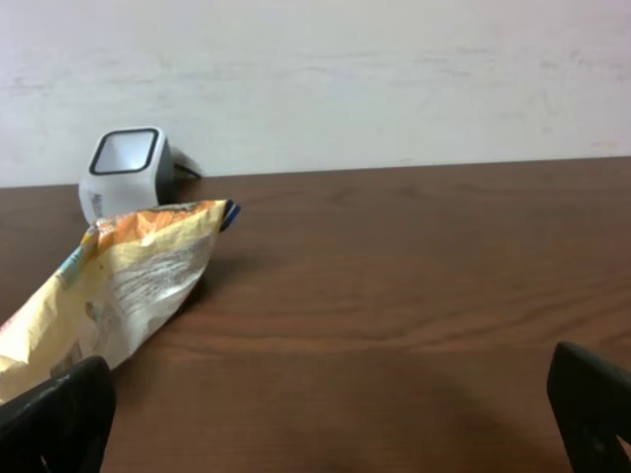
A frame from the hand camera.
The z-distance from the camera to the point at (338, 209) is 51.5 cm.
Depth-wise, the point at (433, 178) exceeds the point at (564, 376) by 48.5 cm.
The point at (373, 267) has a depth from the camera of 41.1 cm.
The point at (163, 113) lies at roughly 56.8 cm from the camera.
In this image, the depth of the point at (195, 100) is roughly 55.7 cm.
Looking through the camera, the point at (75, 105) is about 56.4 cm away.
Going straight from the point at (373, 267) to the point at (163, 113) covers 35.9 cm.
